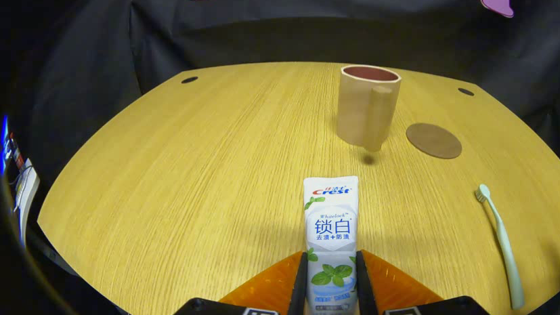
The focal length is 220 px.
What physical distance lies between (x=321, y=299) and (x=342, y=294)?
1.3 centimetres

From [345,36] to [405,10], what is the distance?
0.796ft

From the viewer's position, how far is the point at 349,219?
0.386ft

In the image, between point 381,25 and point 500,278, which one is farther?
point 381,25

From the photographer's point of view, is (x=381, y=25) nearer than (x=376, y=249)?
No

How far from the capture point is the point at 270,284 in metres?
0.097

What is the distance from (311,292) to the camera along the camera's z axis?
0.341 feet

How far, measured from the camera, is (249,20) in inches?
24.42

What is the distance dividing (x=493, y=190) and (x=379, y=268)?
284 millimetres

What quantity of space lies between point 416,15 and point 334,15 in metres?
0.278

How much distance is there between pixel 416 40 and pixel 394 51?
9.9 centimetres

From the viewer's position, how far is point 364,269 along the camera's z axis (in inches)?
3.98

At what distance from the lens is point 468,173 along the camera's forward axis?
23.9 cm

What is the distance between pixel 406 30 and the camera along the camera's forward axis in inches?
20.65

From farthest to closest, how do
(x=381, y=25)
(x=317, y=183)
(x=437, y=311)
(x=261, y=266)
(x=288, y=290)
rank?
(x=381, y=25)
(x=261, y=266)
(x=317, y=183)
(x=288, y=290)
(x=437, y=311)

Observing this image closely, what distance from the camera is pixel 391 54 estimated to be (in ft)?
2.024

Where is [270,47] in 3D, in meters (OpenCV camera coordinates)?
(-0.059, -0.451, 0.696)

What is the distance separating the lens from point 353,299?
9.4 cm

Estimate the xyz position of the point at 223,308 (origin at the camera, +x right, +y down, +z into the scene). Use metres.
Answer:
(-0.029, 0.067, 0.066)

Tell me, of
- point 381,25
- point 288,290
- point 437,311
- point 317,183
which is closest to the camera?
point 437,311

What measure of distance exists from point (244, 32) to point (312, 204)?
2.550ft

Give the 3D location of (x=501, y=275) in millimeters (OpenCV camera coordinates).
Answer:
(238, 155, 107)

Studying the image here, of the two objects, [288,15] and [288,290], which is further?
[288,15]
